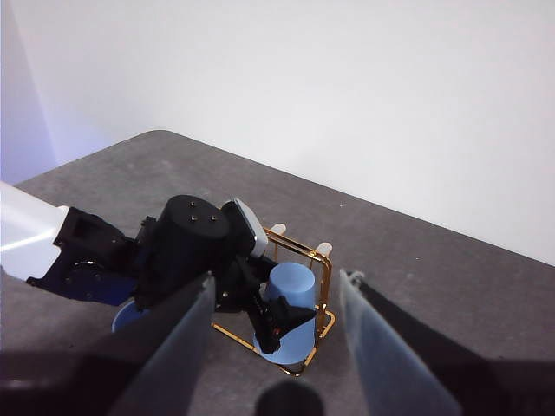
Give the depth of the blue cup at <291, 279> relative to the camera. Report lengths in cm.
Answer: 37.1
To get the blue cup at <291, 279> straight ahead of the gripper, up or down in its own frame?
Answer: down
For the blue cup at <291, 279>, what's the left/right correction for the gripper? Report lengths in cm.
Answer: right 0.7
